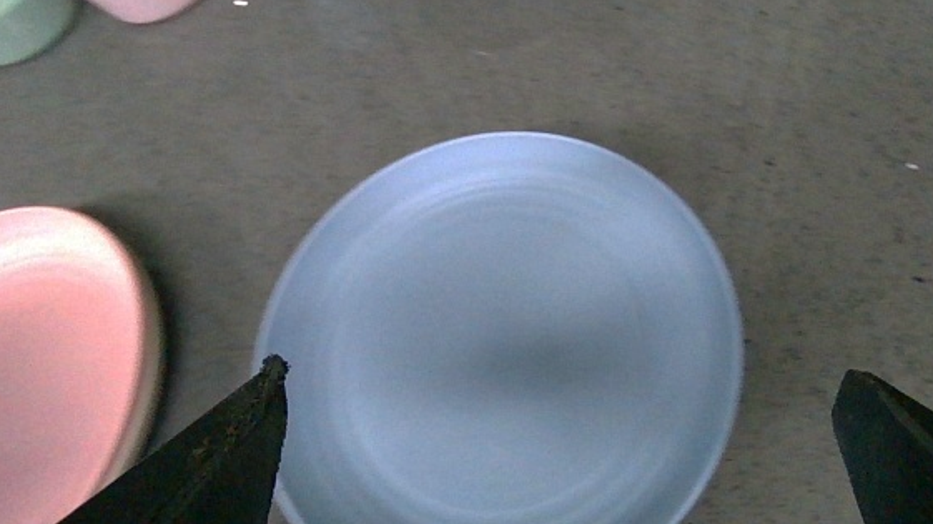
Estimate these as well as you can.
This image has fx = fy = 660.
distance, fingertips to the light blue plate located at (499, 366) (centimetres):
21.0
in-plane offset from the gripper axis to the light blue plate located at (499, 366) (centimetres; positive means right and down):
[-0.8, 13.5]
